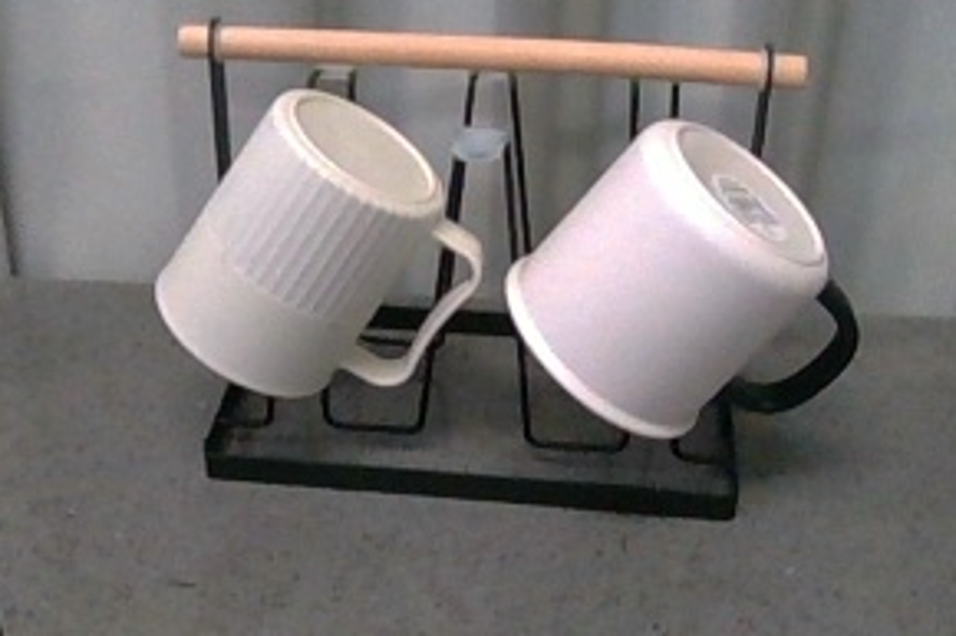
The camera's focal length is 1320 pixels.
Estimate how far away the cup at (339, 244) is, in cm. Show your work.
Physical size ≈ 11.4 cm
Opposite edges: (245, 387), (408, 143)
Apparent size = sqrt((408 - 245)^2 + (387 - 143)^2) = 293 px
Distance = focal length * physical size / apparent size = 1320 * 11.4 / 293 = 51.4 cm
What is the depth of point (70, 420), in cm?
60.2
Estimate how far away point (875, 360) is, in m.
0.652
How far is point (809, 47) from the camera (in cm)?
65.2
